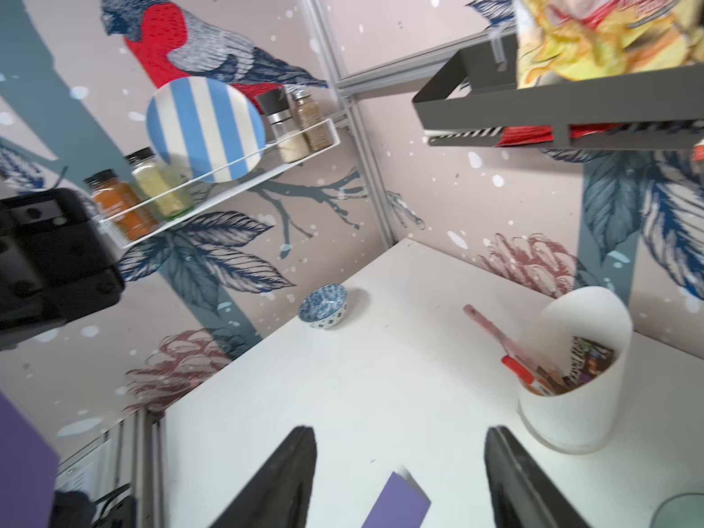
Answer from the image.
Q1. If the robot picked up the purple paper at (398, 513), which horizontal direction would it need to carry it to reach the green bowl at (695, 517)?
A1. right

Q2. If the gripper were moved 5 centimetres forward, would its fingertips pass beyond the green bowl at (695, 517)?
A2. no

